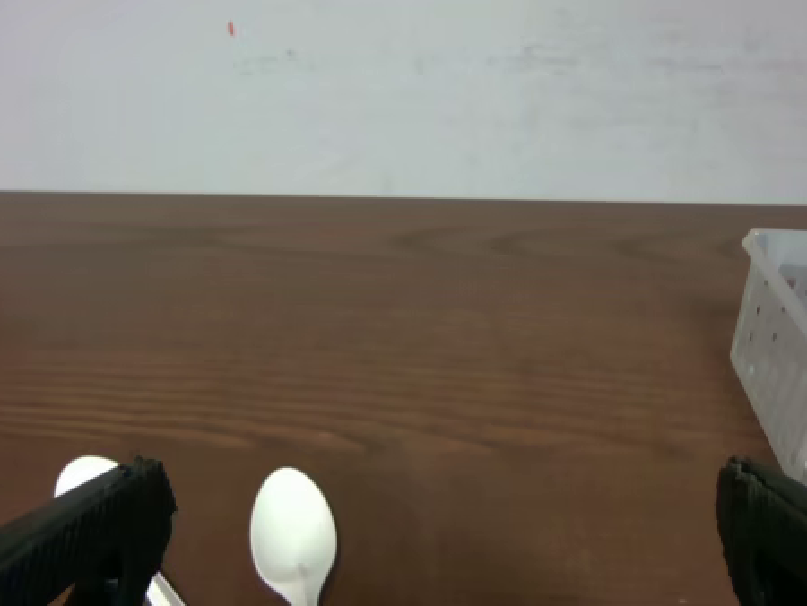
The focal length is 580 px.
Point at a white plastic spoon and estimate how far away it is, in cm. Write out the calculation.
Pixel: (293, 519)
Edge pixels: (251, 536), (336, 536)
Span in pixels = 336 - 251 = 85 px
True span ≈ 3.9 cm
Depth = focal length * true span / span in pixels = 580 * 3.9 / 85 = 26.6 cm
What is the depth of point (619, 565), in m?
0.263
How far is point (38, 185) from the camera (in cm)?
62.5
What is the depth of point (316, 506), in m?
0.275
